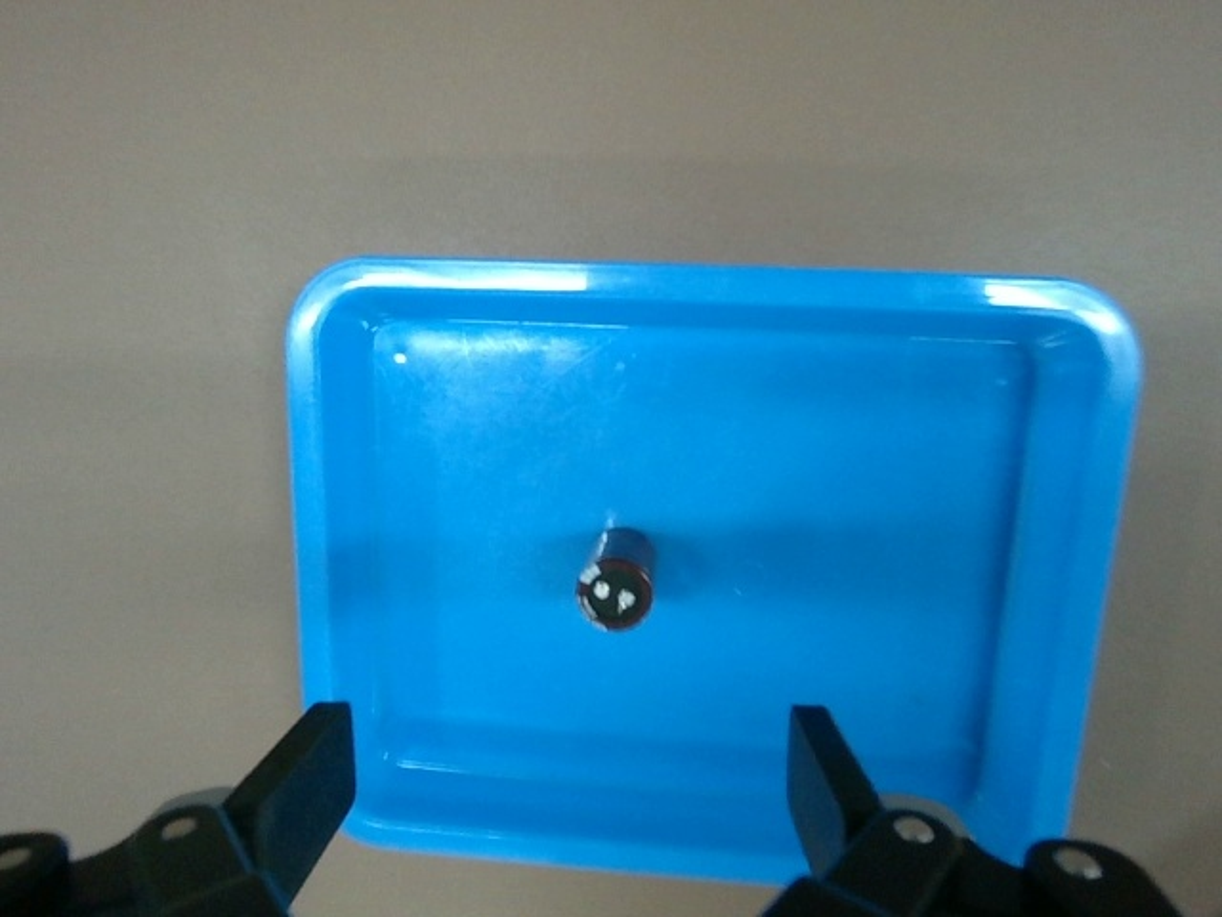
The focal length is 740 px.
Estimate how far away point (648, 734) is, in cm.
34.4
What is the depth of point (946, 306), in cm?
27.1
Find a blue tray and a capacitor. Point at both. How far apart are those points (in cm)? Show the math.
Blue tray: pixel (335, 574), depth ≈ 31.9 cm
Capacitor: pixel (615, 577), depth ≈ 28.0 cm
Offset across the image ≈ 12.1 cm
Depth offset = 31.9 − 28.0 = 3.9 cm
Straight-line distance = √(offset across the image² + depth offset²) = √(12.1² + 3.9²) = 12.7 cm
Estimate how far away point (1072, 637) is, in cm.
30.1
